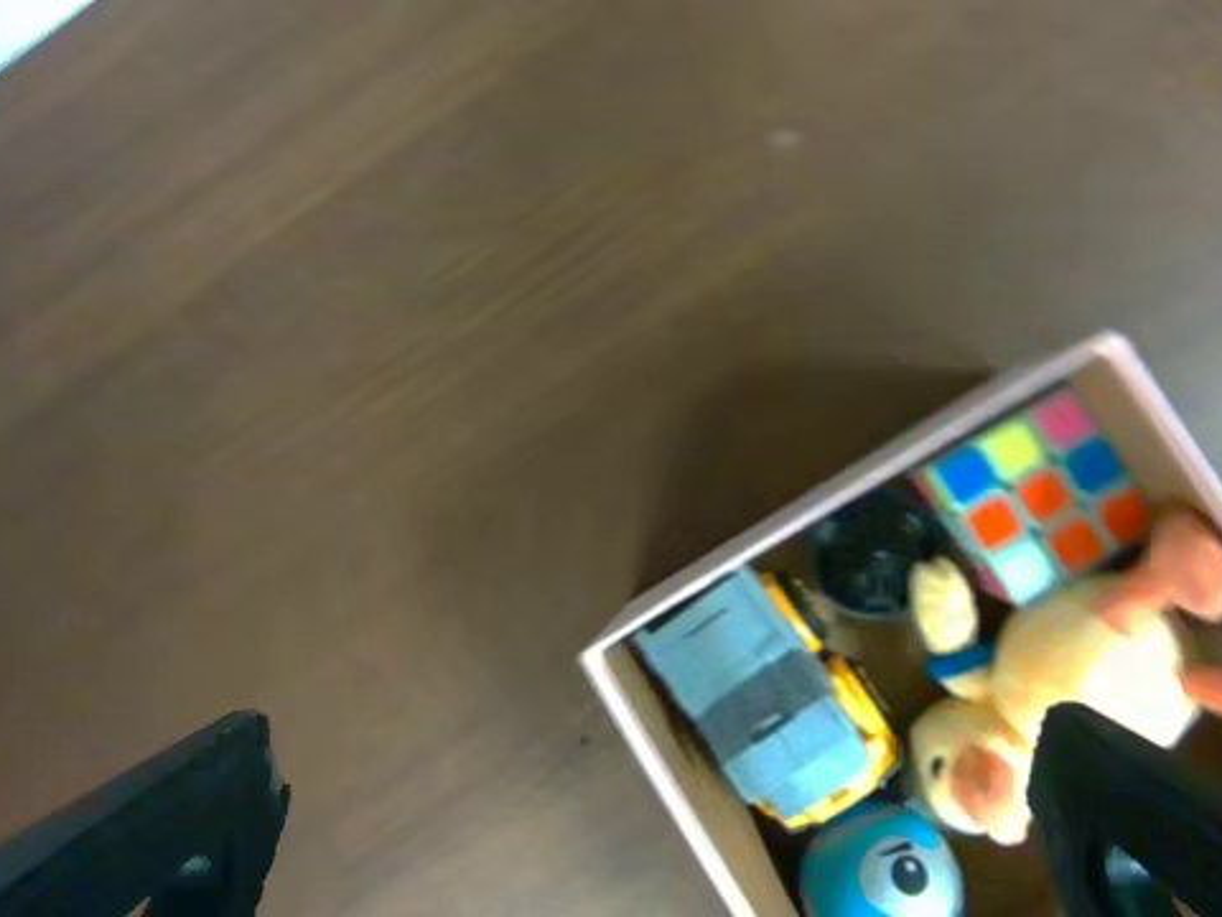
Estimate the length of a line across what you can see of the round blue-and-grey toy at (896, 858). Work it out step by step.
Real span ~ 5.4 cm
Edges: (805, 858), (953, 858)
Apparent span = 953 - 805 = 148 px
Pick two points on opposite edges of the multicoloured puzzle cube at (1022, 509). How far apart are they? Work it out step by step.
Real span ~ 5.9 cm
Edges: (963, 544), (1117, 454)
Apparent span = sqrt((1117 - 963)**2 + (544 - 454)**2) = 178 px
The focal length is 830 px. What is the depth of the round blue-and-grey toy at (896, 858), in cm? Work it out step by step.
Distance = focal length * real span / apparent span = 830 * 5.4 / 148 = 30.3 cm
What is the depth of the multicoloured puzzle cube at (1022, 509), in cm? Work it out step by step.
Distance = focal length * real span / apparent span = 830 * 5.9 / 178 = 27.5 cm
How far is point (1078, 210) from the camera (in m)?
0.34
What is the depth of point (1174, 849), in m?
0.07
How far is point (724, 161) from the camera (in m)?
0.35
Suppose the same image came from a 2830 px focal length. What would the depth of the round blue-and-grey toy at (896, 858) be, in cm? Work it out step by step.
Distance = focal length * real span / apparent span = 2830 * 5.4 / 148 = 103.3 cm
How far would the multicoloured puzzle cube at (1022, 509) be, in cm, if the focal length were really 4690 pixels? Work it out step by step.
Distance = focal length * real span / apparent span = 4690 * 5.9 / 178 = 155.5 cm
